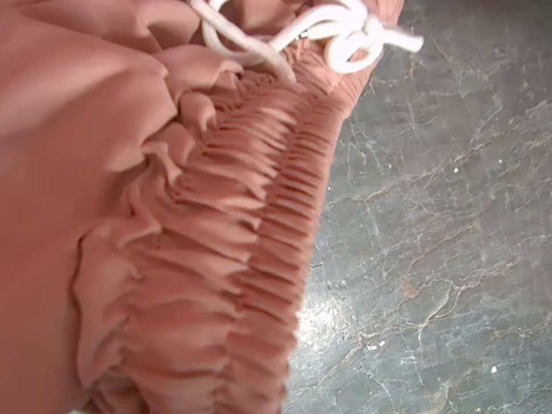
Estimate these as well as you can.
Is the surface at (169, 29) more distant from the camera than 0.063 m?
yep
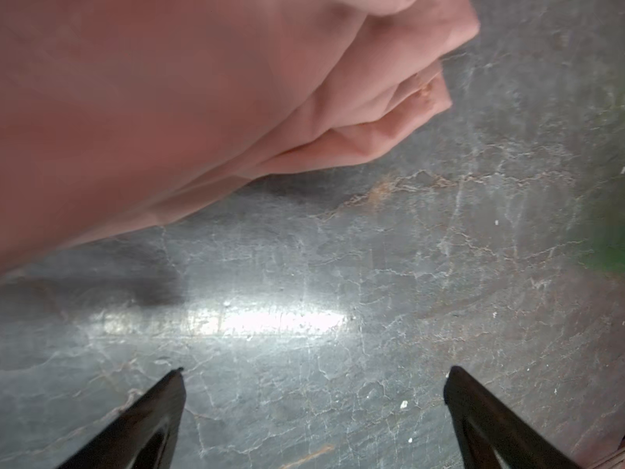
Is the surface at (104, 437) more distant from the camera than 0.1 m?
nope
